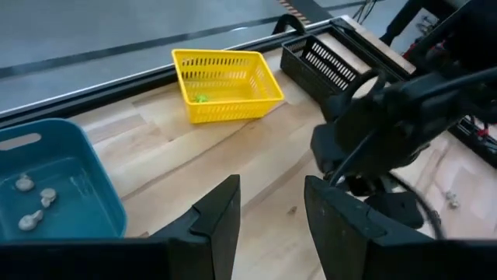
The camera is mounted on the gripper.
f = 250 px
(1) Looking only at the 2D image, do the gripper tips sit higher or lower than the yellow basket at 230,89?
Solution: Lower
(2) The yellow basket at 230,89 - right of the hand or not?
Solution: Nope
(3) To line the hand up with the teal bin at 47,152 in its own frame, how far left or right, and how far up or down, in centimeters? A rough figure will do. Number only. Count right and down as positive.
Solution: [-23, 5]
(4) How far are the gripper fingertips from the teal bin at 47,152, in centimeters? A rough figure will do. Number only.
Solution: 28
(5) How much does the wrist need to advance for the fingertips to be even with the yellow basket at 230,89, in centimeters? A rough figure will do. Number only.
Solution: 35
